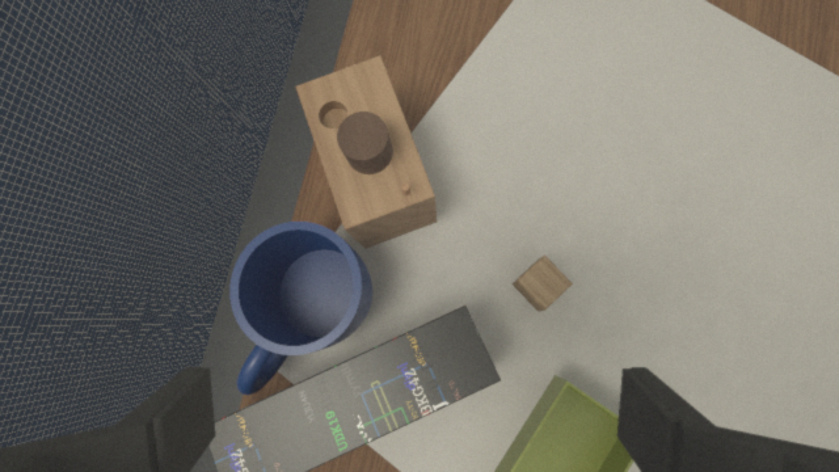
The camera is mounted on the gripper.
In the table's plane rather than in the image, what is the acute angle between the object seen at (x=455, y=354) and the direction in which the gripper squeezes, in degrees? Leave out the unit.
25

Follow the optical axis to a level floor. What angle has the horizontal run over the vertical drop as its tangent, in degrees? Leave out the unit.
11

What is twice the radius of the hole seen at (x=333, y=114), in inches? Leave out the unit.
0.6

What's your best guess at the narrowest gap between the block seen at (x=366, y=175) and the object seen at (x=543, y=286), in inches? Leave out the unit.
2.5

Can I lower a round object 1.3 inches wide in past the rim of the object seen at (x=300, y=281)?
Yes.

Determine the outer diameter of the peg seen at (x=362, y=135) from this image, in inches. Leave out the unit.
1.0

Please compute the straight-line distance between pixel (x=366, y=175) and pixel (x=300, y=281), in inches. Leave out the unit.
3.8

